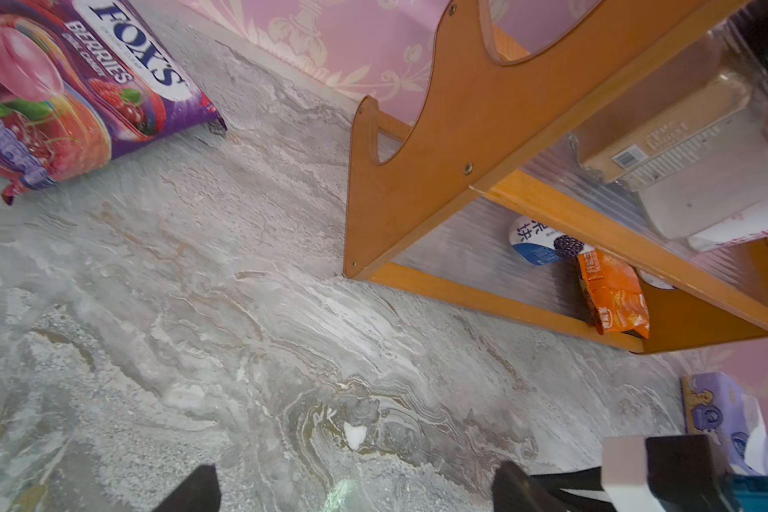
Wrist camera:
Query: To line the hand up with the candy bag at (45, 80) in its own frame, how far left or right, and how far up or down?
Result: 19.2 cm to the left, then 10.1 cm up
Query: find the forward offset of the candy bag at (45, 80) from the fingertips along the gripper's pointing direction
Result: 17.7 cm
